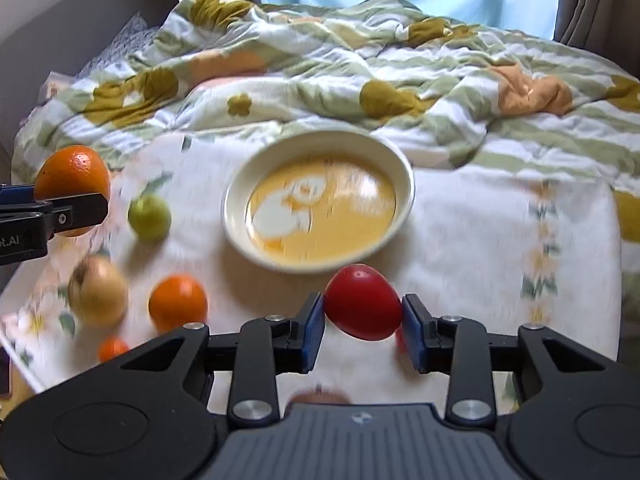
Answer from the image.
**Can the hand, opened 10 mm, get around the red fruit located at (x=361, y=302)? Return a boolean.**
False

**Report the depth value at the green apple. Use millimetres.**
362 mm.

**What's the camera's distance to the red fruit located at (x=361, y=302)? Use millimetres.**
136 mm.

